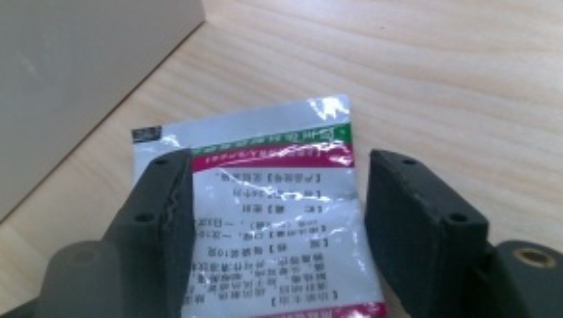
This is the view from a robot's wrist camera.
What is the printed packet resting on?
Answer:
The packet is lying on a light wood-grain surface.
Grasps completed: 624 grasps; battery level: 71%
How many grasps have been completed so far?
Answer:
So far, 624 grasps have been completed.
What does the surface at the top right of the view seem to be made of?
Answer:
Light-coloured wood or wood-look laminate
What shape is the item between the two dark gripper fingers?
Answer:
Flat and roughly rectangular
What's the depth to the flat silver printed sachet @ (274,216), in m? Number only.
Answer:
0.109
